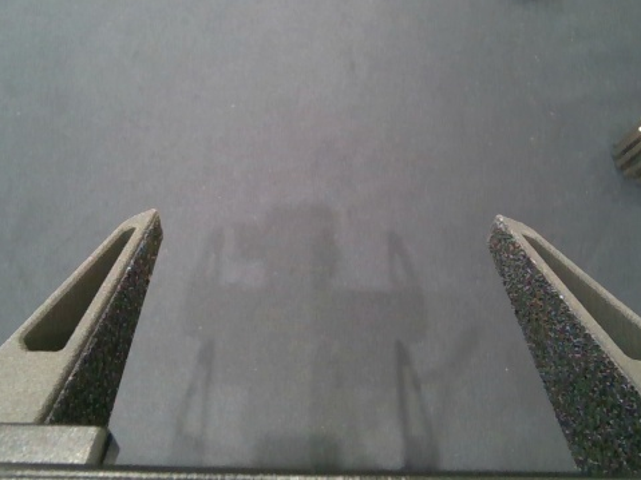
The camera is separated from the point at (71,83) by 0.288m.
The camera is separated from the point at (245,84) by 0.297m.
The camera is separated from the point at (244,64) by 0.304m.
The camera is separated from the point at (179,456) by 0.206m.
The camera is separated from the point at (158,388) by 0.217m.
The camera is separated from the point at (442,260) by 0.256m.
